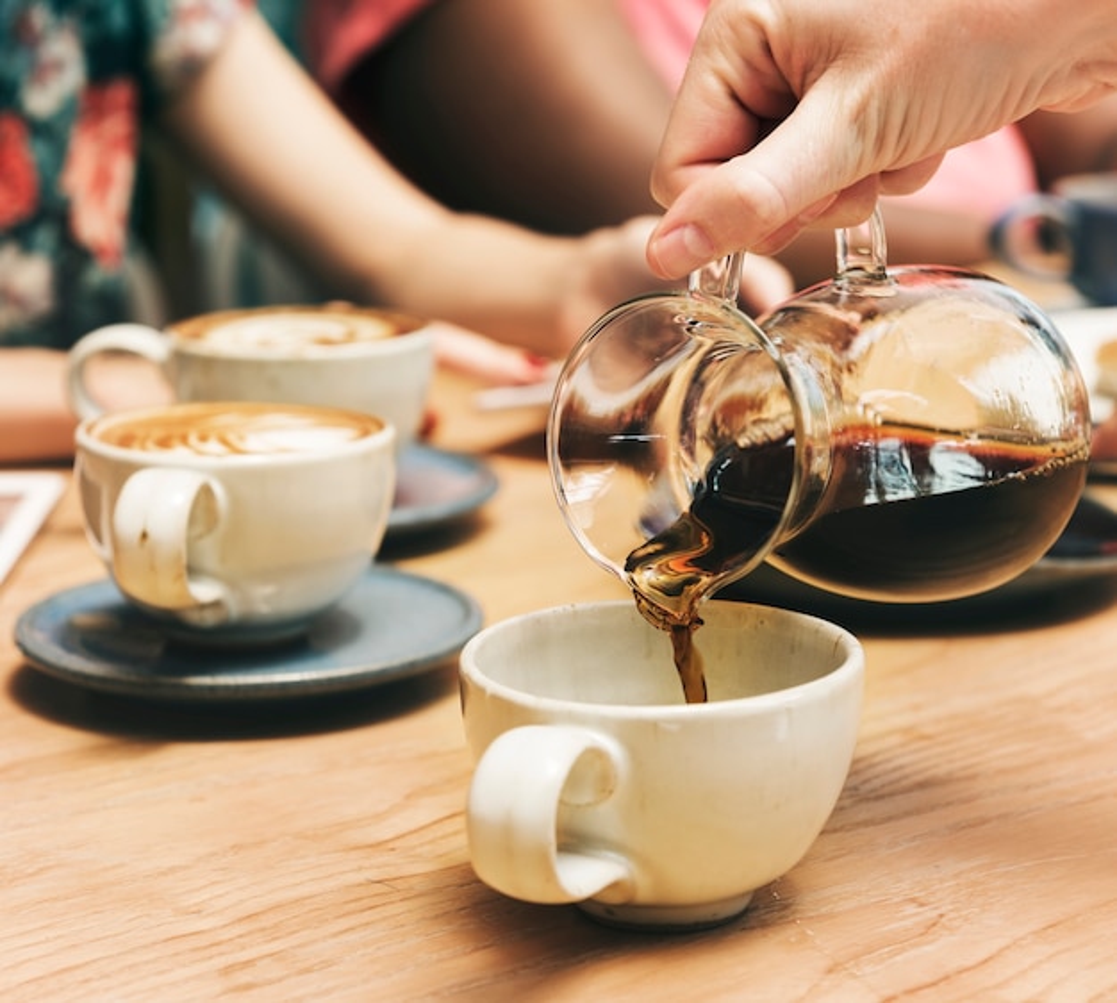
From where the picture was taken, the second white cup at pixel (279, 361) is about 34.4 inches away.
The distance separating the dark gray saucer at pixel (273, 671) and the beige ceramic mug at pixel (653, 759) is roughly 7.4 inches.
The spot at pixel (216, 93) and the glass coffee carafe at pixel (821, 434) are 28.5 inches apart.
Measured from the camera, the farther of the dark gray saucer at pixel (273, 671) and the beige ceramic mug at pixel (653, 759) is the dark gray saucer.
